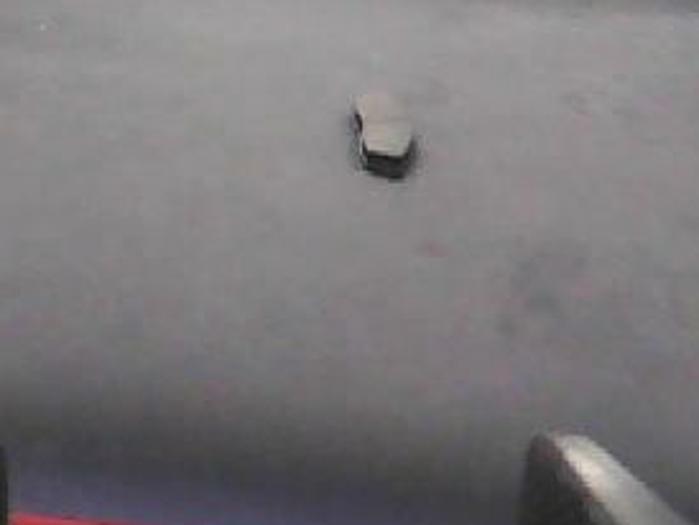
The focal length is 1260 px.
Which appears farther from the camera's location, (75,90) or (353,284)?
(75,90)

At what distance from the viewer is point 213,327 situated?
2.083 ft

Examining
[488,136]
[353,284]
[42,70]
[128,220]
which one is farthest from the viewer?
[42,70]

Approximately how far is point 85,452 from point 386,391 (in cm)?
14.5

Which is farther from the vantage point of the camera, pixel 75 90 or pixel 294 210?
pixel 75 90

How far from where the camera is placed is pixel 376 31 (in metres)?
1.00

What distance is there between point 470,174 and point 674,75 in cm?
23.8

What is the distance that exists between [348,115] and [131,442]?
346mm

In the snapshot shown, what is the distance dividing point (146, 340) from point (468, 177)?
10.03 inches

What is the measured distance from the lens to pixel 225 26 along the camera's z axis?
1.01 m

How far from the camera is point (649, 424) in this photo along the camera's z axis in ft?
1.98

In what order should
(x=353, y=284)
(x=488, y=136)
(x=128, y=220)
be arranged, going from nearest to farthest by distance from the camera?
1. (x=353, y=284)
2. (x=128, y=220)
3. (x=488, y=136)

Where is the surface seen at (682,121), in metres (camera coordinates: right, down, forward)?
(0.225, -0.096, 0.870)

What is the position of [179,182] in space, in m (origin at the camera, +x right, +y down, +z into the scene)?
(-0.104, -0.049, 0.768)

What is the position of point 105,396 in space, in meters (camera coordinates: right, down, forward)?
(-0.117, 0.065, 0.602)

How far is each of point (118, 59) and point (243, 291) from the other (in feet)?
1.13

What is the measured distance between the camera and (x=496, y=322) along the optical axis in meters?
0.65

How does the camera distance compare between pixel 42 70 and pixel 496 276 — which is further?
pixel 42 70

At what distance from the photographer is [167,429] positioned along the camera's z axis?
592mm

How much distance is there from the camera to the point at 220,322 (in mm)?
639

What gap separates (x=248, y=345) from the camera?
2.052ft

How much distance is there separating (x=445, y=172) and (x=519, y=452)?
25.5 cm

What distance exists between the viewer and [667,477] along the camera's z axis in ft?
1.91
